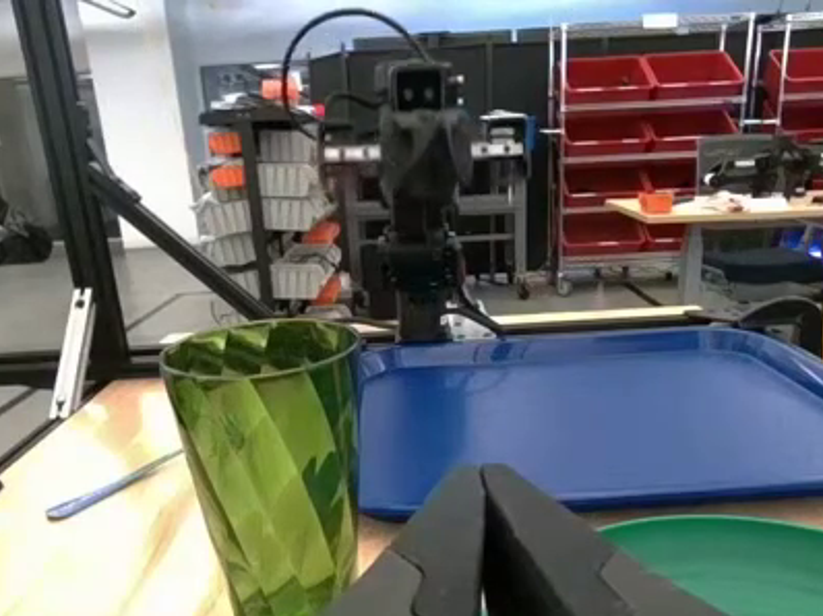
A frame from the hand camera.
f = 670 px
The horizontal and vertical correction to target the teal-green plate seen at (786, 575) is 177 mm right and 153 mm down.
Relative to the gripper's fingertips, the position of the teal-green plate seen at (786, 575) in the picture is lower.
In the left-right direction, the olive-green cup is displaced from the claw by 53 mm left.
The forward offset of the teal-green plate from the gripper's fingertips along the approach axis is 180 mm.
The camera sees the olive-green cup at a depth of 256 mm.
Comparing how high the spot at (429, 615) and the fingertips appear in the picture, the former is lower.
